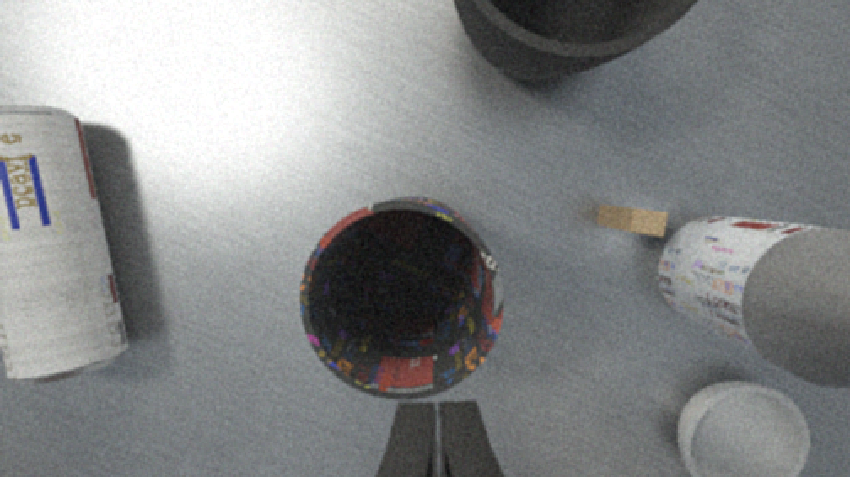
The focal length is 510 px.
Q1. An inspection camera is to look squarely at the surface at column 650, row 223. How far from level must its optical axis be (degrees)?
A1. 90

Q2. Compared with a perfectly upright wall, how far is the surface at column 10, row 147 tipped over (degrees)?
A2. 62

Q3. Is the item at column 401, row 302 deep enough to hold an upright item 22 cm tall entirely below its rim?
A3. No.

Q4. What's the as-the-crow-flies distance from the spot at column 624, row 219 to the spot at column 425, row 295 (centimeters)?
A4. 11

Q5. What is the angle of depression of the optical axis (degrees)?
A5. 84

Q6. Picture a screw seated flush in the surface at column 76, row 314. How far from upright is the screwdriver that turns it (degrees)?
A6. 52

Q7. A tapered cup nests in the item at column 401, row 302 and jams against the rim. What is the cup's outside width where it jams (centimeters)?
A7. 7

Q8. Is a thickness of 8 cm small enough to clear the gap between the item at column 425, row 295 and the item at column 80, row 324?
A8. Yes.

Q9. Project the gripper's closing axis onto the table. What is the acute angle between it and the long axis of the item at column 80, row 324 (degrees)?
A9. 84

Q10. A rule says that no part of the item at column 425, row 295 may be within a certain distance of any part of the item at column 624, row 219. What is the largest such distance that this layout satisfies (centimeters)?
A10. 7

